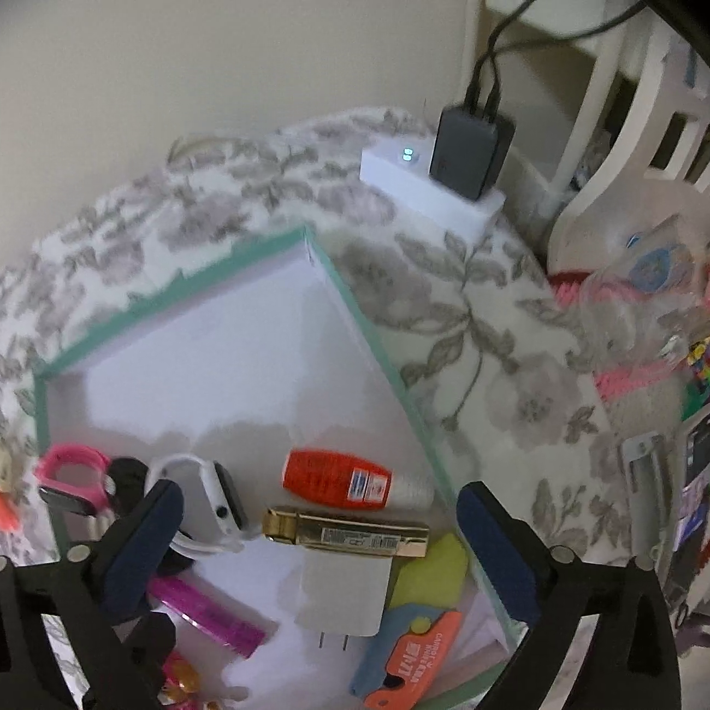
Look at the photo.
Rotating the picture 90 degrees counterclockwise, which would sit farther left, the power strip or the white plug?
the power strip
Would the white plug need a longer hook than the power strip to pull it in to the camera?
no
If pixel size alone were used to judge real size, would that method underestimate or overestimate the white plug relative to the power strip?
overestimate
